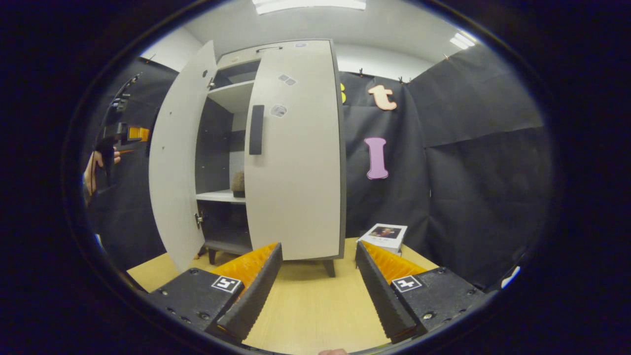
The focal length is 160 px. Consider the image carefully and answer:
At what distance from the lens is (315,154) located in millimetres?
404

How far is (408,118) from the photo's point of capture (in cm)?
91.3

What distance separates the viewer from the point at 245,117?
0.684m

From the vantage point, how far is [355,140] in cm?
91.9

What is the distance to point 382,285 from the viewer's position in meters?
0.070

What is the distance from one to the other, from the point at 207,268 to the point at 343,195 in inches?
23.98

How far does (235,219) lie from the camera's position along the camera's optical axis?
689mm

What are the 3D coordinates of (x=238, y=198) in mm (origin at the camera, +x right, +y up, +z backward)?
(-229, -56, -420)

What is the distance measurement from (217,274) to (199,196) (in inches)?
19.23

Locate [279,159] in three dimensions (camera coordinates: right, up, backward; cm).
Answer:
(-9.5, 6.2, -38.7)

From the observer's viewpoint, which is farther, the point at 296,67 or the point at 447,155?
the point at 447,155

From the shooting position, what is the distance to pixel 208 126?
0.488 meters

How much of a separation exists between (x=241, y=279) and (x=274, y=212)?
316mm

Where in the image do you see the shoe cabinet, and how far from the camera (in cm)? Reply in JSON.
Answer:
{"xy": [276, 148], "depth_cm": 38.5}

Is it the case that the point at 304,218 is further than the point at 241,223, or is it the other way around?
the point at 241,223

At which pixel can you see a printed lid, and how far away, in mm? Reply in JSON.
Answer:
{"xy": [384, 235], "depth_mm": 554}

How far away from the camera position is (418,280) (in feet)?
0.196

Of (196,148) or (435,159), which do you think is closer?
(196,148)

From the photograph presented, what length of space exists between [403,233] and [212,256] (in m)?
0.769
